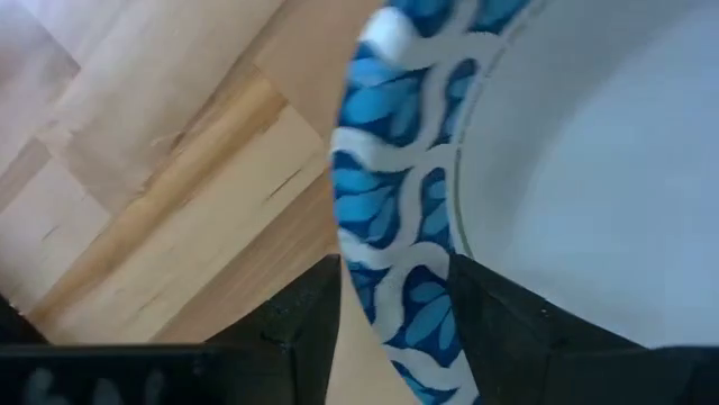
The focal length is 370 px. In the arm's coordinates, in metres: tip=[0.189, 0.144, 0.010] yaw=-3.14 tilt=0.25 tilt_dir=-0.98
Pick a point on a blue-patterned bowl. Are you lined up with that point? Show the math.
Blue-patterned bowl: pixel (562, 169)
Spot straight below the gripper: (396, 269)
Offset right in the picture ≈ 0.050 m
Offset up in the picture ≈ 0.030 m
Picture right, in the arm's axes = (cos(yaw), sin(yaw)) = (cos(-3.14), sin(-3.14)) = (-1.000, -0.002)
Picture up, in the arm's axes = (-sin(yaw), cos(yaw)) = (0.002, -1.000)
Move = offset right * picture right + offset up * picture up = 0.050 * (-1.000, -0.002) + 0.030 * (0.002, -1.000) = (-0.050, -0.030) m
Target = tip + move = (0.189, 0.144) + (-0.050, -0.030) = (0.139, 0.114) m
Length of the move = sqrt((-0.050)^2 + (-0.030)^2) = 0.058 m
Lined up (within 0.02 m)? 0.058 >= 0.02, so no
